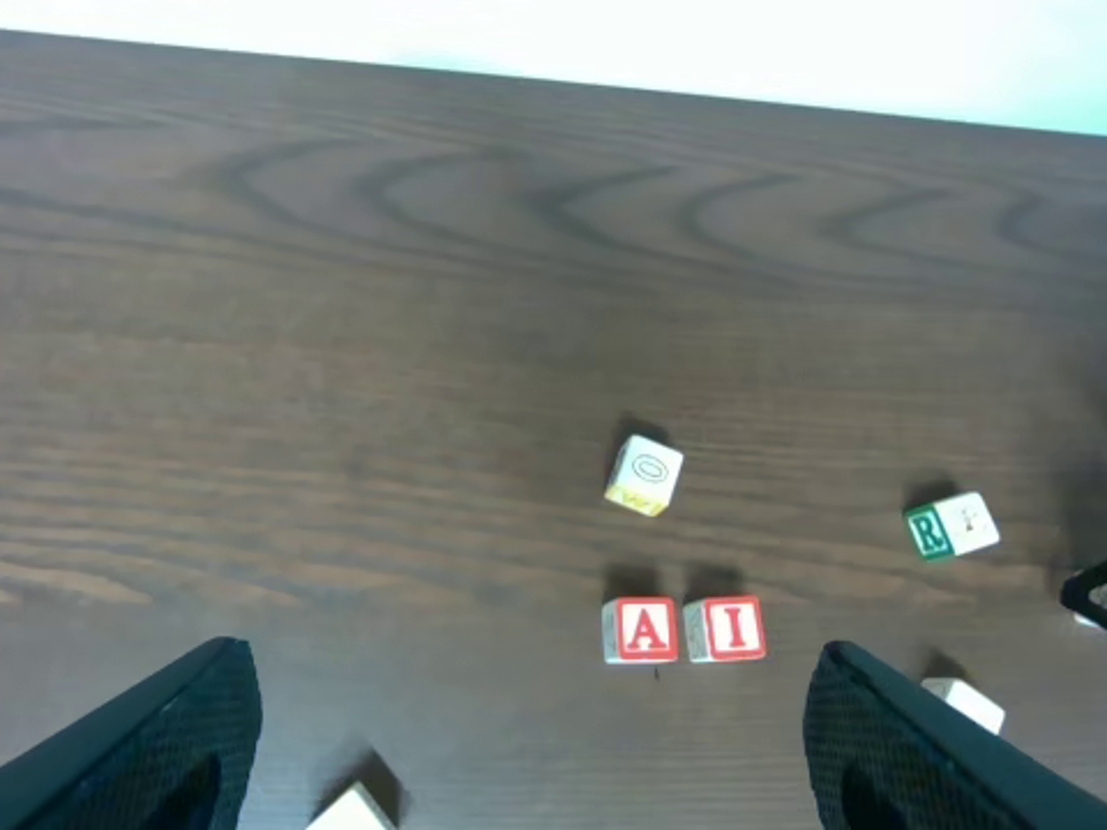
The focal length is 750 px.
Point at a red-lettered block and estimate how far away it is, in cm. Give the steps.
Location: (642, 642)
Opposite edges: (603, 630), (674, 630)
Apparent span = 674 - 603 = 71 px
Physical span: about 3.5 cm
Depth = focal length * physical span / apparent span = 750 * 3.5 / 71 = 37.0 cm
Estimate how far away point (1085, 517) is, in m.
0.456
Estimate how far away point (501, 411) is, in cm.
42.6
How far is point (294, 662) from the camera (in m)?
0.366
